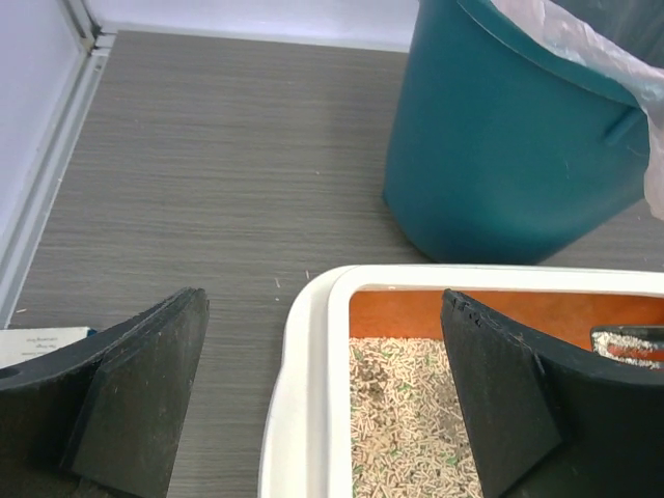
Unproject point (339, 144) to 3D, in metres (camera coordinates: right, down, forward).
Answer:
(0.008, -0.129, 0.495)

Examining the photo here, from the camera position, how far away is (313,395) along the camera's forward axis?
0.233 metres

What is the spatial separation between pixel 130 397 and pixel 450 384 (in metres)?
0.322

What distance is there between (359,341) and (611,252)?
0.322 meters

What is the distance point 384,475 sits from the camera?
321 mm

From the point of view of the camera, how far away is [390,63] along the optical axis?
0.572 meters

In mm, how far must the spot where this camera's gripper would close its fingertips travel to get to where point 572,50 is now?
153

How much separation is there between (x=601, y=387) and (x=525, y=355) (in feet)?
0.078

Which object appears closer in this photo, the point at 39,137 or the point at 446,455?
the point at 446,455

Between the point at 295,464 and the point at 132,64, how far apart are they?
0.533 m

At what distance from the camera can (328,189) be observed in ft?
1.520

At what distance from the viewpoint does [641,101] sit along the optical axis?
0.177 metres

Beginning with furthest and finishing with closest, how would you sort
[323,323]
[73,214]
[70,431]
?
[73,214] > [323,323] > [70,431]

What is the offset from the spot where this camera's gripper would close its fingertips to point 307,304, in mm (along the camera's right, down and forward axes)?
(-14, 17, 124)

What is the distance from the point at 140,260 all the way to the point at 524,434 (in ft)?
1.289

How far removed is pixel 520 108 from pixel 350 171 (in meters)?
0.272

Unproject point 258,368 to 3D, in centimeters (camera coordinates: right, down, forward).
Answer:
(-6.7, 10.6, 36.8)

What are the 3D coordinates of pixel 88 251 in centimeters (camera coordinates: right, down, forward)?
(-24.3, 0.0, 40.3)

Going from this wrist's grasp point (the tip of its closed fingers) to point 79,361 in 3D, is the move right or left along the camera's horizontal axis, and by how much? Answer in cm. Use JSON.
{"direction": "left", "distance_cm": 4.8}

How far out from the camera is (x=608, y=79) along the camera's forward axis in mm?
177

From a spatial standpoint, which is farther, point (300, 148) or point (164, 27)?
point (164, 27)

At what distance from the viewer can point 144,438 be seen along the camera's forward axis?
9.9 cm

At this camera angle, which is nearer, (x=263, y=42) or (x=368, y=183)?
(x=368, y=183)

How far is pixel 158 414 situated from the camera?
0.107 meters

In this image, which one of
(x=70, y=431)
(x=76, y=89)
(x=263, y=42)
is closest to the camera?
(x=70, y=431)

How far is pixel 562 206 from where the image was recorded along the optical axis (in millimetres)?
272

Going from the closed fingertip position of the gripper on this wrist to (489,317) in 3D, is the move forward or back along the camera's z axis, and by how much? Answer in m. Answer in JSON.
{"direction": "back", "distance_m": 0.037}
